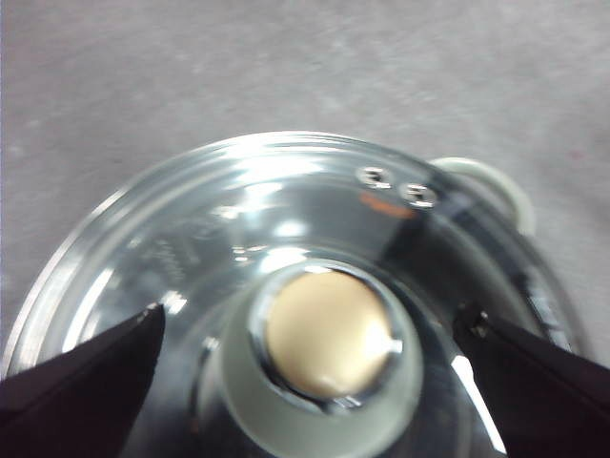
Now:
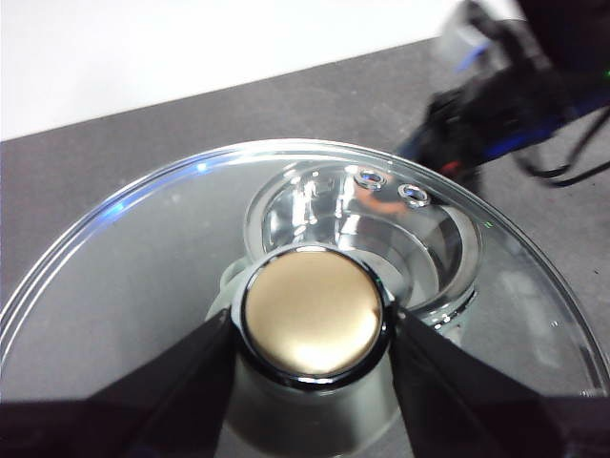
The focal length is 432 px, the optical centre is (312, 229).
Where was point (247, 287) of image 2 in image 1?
moved
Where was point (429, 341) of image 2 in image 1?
on the gripper
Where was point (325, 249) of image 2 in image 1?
moved
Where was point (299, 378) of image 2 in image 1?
moved
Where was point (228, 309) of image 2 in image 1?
on the gripper
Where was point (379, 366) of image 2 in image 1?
moved
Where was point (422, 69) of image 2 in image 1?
out of view
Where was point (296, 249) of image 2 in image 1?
moved
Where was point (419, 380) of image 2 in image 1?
on the gripper
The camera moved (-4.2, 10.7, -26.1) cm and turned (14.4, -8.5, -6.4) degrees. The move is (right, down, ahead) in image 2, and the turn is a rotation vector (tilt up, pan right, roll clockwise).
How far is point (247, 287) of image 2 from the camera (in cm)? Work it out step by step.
Same point in image 1: it moved, so can't triangulate
Depth by eye ≈ 11.6 cm
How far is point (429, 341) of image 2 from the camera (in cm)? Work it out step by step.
Same point in image 1: it moves with the camera, so can't triangulate
Depth by eye ≈ 10.2 cm
